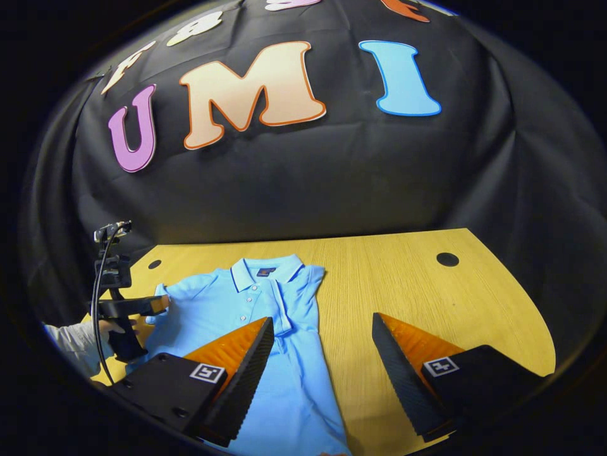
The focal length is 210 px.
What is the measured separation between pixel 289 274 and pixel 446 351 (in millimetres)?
358

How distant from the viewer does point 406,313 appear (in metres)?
0.263

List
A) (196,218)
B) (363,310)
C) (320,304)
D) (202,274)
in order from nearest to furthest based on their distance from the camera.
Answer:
(363,310), (320,304), (202,274), (196,218)

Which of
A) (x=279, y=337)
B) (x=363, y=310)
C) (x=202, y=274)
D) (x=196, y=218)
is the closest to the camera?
(x=279, y=337)

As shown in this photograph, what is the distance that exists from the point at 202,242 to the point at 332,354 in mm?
537

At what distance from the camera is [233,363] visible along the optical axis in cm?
7.6

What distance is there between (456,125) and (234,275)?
0.685 metres

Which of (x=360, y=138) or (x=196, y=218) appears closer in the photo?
(x=360, y=138)

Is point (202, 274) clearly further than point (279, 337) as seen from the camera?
Yes

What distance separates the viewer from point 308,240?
21.28 inches

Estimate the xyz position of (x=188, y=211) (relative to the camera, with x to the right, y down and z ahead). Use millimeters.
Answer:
(-338, -57, 524)

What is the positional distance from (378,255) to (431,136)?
1.161 feet

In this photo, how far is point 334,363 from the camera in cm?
21.2

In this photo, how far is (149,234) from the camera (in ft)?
1.928

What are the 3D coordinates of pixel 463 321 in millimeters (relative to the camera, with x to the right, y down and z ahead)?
(246, 166, 208)

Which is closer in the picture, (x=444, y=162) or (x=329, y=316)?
(x=329, y=316)

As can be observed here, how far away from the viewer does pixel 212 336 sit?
27.2 centimetres

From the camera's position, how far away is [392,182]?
43.9 centimetres

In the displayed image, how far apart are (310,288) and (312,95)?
1.500 ft

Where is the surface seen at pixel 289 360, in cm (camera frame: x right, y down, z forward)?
(-2.4, 20.7, 22.3)

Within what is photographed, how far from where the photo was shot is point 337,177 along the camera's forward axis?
0.447 meters

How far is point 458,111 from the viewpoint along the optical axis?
12.29 inches

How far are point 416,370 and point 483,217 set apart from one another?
26.33 inches
